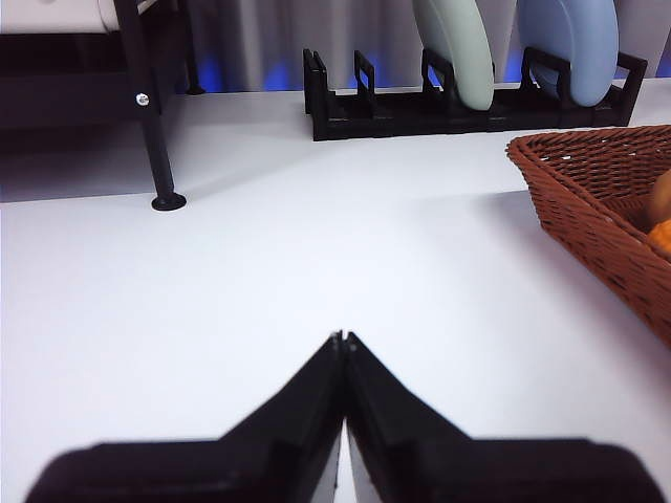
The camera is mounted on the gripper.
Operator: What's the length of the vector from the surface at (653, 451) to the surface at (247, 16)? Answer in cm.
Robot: Just about 68.0 cm.
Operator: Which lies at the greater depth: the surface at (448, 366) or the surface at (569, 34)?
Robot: The surface at (569, 34).
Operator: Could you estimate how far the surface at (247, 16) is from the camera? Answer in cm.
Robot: It's roughly 67.3 cm from the lens.
